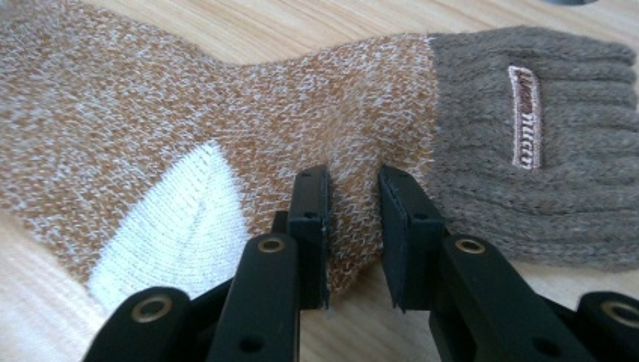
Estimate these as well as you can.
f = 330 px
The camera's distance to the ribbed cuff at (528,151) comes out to 96 mm.
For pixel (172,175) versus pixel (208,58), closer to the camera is pixel (172,175).
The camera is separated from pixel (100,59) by 134 mm.
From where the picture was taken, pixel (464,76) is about 105 mm away.
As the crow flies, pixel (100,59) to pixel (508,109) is 155 mm.
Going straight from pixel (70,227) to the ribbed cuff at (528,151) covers 132 mm.
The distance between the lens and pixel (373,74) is 105 mm.
